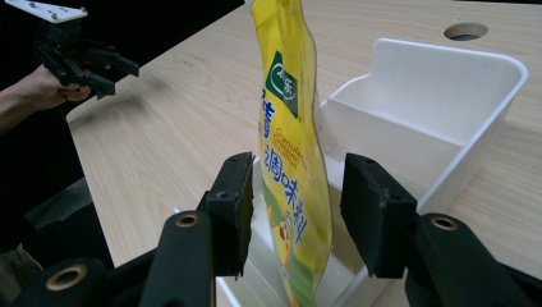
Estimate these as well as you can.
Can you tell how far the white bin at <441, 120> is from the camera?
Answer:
About 0.249 meters.
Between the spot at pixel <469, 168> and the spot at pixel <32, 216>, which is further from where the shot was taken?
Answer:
The spot at pixel <32, 216>.
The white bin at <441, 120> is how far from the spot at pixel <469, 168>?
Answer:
About 0.069 meters.
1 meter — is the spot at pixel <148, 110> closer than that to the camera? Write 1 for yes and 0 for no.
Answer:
1
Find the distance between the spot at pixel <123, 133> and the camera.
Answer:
About 0.470 meters.
